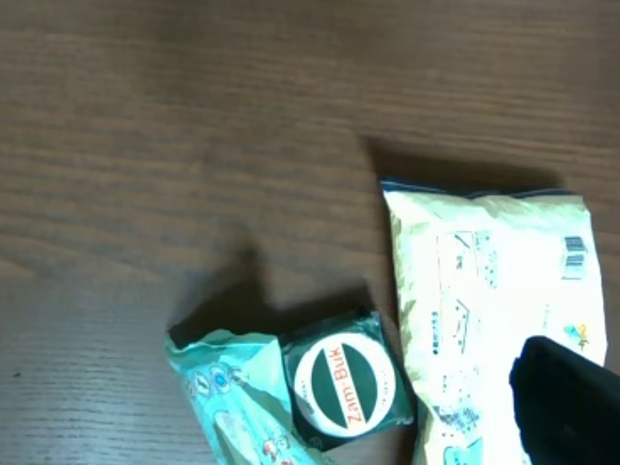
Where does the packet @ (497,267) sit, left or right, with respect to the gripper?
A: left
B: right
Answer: B
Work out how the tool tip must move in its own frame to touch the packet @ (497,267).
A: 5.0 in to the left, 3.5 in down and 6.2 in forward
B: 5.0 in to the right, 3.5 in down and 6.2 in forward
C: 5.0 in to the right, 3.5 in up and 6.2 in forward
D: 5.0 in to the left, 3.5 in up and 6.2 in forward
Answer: B
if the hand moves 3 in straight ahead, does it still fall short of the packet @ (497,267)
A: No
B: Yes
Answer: B
